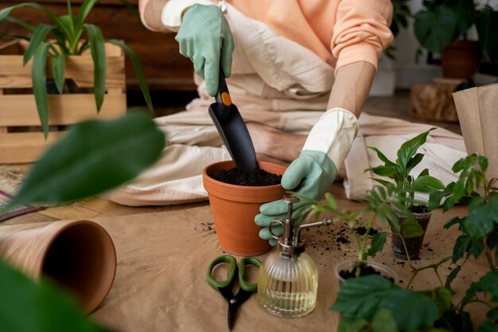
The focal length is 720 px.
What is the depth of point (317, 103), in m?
1.563
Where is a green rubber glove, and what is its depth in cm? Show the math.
Position in the image: (301, 182)
Edge pixels: (259, 236), (327, 155)
Size in the image = sqrt((327 - 259)^2 + (236 - 155)^2) = 106 px
Real size: about 17.1 cm
Depth = focal length * real size / size in the image = 720 * 17.1 / 106 = 116.2 cm
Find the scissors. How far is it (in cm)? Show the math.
Position in the image: (230, 280)
Edge pixels: (231, 330), (233, 256)
Size in the image = sqrt((233 - 231)^2 + (330 - 256)^2) = 74 px
Real size: about 10.8 cm
Depth = focal length * real size / size in the image = 720 * 10.8 / 74 = 105.1 cm
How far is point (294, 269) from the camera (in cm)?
99.5
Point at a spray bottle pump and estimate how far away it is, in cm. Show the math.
Position in the image: (289, 271)
Edge pixels: (285, 316), (295, 197)
Size in the image = sqrt((295 - 285)^2 + (316 - 197)^2) = 119 px
Real size: about 16.8 cm
Depth = focal length * real size / size in the image = 720 * 16.8 / 119 = 101.6 cm
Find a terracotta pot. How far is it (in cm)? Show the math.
Position in the image: (239, 208)
Edge pixels: (231, 161), (243, 255)
Size in the image = sqrt((243 - 231)^2 + (255 - 161)^2) = 95 px
Real size: about 15.0 cm
Depth = focal length * real size / size in the image = 720 * 15.0 / 95 = 113.7 cm
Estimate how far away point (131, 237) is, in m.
1.218
